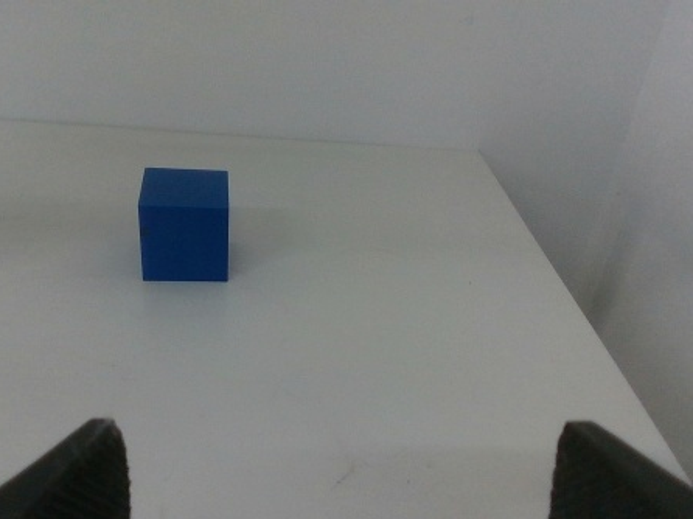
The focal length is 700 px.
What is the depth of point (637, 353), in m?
0.624
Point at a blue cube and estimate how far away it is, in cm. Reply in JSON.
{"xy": [185, 193], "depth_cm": 42.1}
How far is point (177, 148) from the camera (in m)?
0.616
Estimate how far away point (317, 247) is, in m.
0.483
